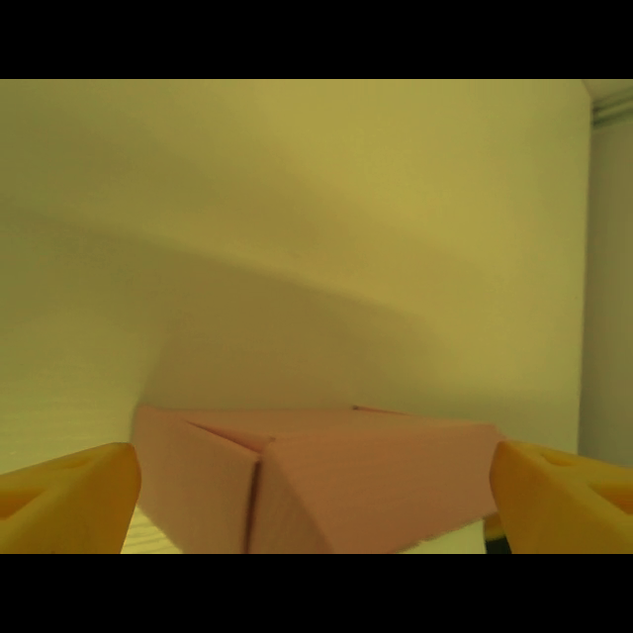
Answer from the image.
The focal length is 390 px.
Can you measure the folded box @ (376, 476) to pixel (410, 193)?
25.8 cm

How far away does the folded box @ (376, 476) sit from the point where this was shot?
11.8 cm

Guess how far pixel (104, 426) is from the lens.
17.1 cm

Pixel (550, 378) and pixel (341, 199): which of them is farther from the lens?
Pixel (550, 378)

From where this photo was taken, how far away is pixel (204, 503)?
12.5 cm

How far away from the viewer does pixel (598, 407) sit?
59.4 cm

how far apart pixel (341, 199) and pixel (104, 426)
19.8 cm

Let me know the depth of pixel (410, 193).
31.9 cm

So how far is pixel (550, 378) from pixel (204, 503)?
52.6 cm

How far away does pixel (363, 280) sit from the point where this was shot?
28.1 cm

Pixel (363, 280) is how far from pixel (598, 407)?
53.9 cm

